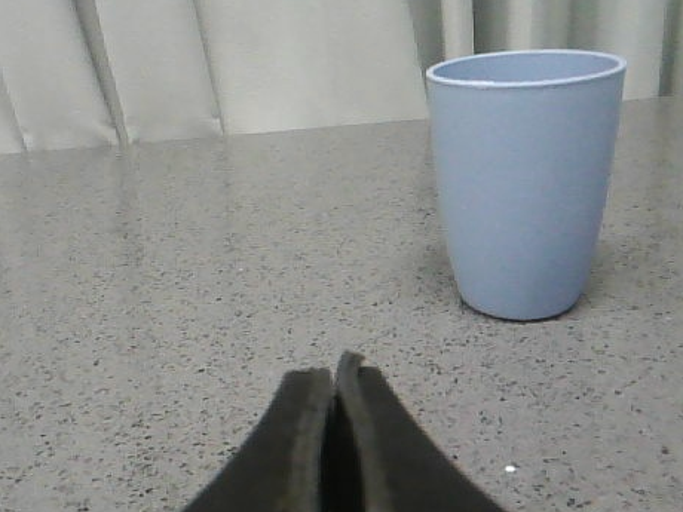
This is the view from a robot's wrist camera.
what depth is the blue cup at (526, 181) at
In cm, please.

28.3

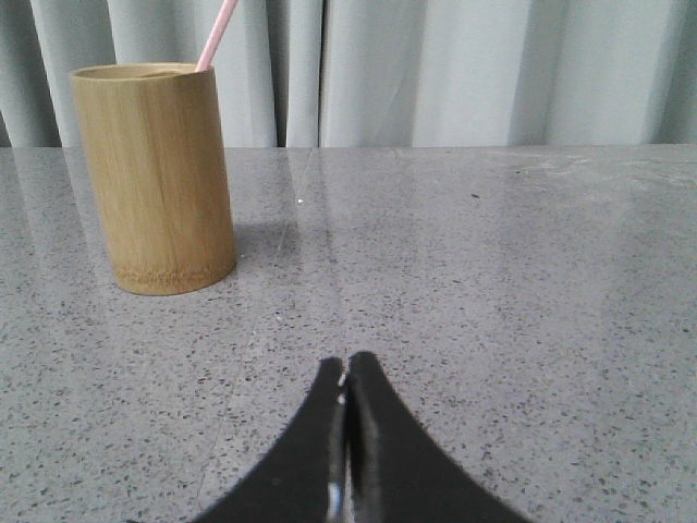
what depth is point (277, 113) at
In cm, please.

68.1

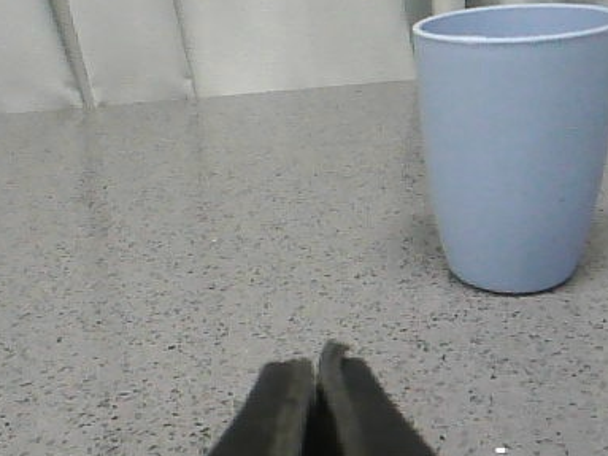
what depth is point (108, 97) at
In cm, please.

67.0

